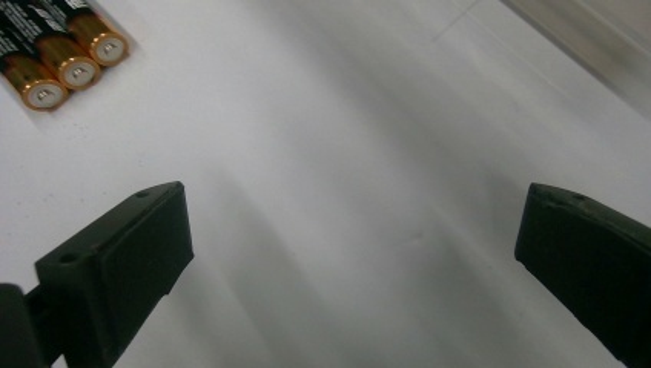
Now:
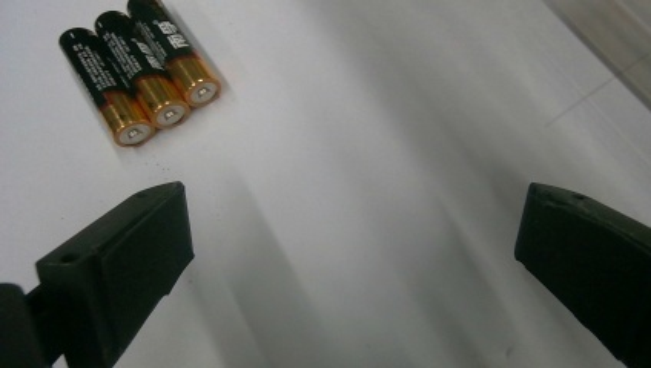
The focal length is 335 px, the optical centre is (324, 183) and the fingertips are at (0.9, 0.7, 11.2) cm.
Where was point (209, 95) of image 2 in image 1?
[117, 52]
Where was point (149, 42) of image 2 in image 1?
[48, 7]
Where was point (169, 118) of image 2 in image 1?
[79, 77]
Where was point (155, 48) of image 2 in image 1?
[54, 12]
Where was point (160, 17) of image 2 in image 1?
out of view
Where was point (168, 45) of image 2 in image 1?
[65, 6]
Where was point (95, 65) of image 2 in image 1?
out of view
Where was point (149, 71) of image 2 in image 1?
[50, 33]
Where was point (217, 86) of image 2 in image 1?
[123, 42]
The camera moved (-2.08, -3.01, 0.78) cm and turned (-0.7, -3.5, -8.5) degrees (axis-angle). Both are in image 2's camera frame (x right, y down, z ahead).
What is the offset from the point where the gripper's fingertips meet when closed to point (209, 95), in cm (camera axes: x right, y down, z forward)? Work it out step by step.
Match in image 1: (117, 52)
Lens distortion: small
Corrected for the turn = (117, 52) rotated by (0.7, 3.5, 8.5) degrees = (164, 25)
Disparity in y = 25 - 95 = -70 px
Pixels from centre = 25 - 183 = -158 px
Depth = (focal length * move down - pixels from centre * move ahead) / disparity = (335 * (-3.01) - (-158) * 0.78) / (-70) = (-1008.35 - (-123.24)) / (-70) = -885.11 / (-70) = 12.6 cm
Right of the camera = (x - centre x) * depth / focal length = (209 - 324) * 12.6 / 335 = -4.3 cm
Down from the camera = (y - centre y) * depth / focal length = (95 - 183) * 12.6 / 335 = -3.3 cm
Offset = (right, down, depth) - fingertips = (-4.3, -3.3, 12.6) - (0.9, 0.7, 11.2) = (-5.2, -4.0, 1.4) cm
Between the fingers? no
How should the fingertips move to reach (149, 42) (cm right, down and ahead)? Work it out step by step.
Match in image 1: (48, 7)
Lens distortion: small
Corrected for the turn = (48, 7) rotated by (0.7, 3.5, 8.5) degrees = (107, -26)
Disparity in y = -26 - 42 = -68 px
Pixels from centre = -26 - 183 = -209 px
Depth = (focal length * move down - pixels from centre * move ahead) / disparity = (335 * (-3.01) - (-209) * 0.78) / (-68) = (-1008.35 - (-163.02)) / (-68) = -845.33 / (-68) = 12.4 cm
Right of the camera ~ -6.5 cm
Down from the camera ~ -5.4 cm
Offset = (right, down, depth) - fingertips = (-6.5, -5.4, 12.4) - (0.9, 0.7, 11.2) = (-7.4, -6.1, 1.2) cm
Between the fingers? no
